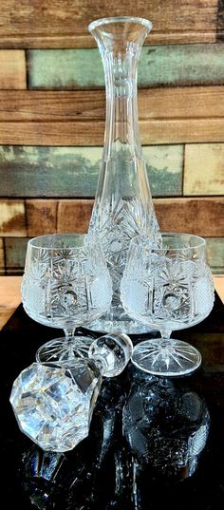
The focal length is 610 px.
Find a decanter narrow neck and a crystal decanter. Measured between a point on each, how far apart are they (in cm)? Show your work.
Decanter narrow neck: pixel (121, 81), depth ≈ 57.3 cm
Crystal decanter: pixel (122, 161), depth ≈ 60.0 cm
Gap in the image plane ≈ 7.2 cm
Depth gap = 60.0 − 57.3 = 2.7 cm
Total distance = √(gap in the image plane² + depth gap²) = √(7.2² + 2.7²) = 7.7 cm
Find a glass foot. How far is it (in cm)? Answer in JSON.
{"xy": [166, 357], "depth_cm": 53.5}
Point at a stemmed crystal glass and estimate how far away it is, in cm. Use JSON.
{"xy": [168, 299], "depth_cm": 51.0}
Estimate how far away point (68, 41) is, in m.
0.760
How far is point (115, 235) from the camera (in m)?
0.610
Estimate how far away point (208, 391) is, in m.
0.490
